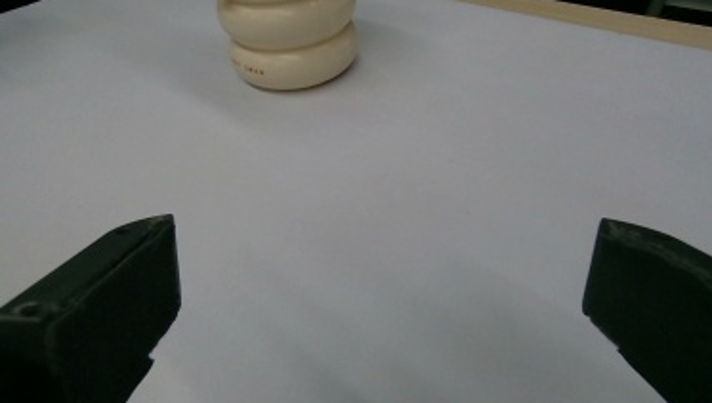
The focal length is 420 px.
**How far is the point at (111, 20) from me, looking through this camera?**
roughly 17.3 inches

**Straight-line distance, the point at (111, 20) to the point at (136, 312)?**
roughly 19.2 inches

**What's the camera's distance to the point at (136, 312)?**
roughly 2.7 inches

**Who is nearer to the camera, the point at (546, 39) or the point at (338, 109)?**
the point at (338, 109)

**Of the point at (669, 90) and the point at (79, 392), which sits deeper in the scene?**
the point at (669, 90)

**What's the z-distance of the point at (216, 207) from the camera?**
roughly 9.2 inches

